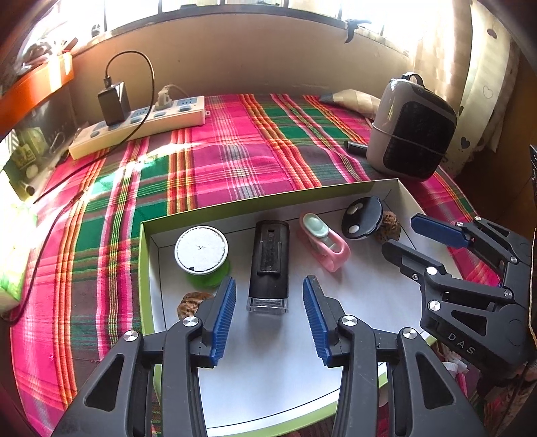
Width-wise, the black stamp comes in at 2.5 centimeters.
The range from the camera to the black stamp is 13.5 centimeters.
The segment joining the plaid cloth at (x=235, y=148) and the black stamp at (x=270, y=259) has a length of 16.1 centimeters.
